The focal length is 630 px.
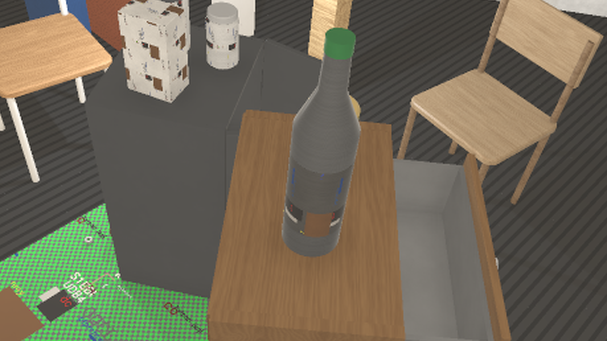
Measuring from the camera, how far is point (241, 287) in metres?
0.767

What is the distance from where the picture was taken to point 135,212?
1.346 meters

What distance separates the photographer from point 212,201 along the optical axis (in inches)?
50.24

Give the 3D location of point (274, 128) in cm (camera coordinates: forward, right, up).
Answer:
(98.4, -4.5, 6.3)

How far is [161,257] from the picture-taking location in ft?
4.719

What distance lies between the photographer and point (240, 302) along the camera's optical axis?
0.752 m

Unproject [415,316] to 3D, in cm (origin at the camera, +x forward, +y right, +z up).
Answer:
(94.4, 17.0, -22.1)

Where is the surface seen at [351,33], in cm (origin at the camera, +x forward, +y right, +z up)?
(63.4, 4.7, 13.4)

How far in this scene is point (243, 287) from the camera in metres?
0.767

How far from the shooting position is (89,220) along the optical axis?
1.661 m

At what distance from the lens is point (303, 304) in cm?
75.7

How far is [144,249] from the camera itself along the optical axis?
1430 millimetres
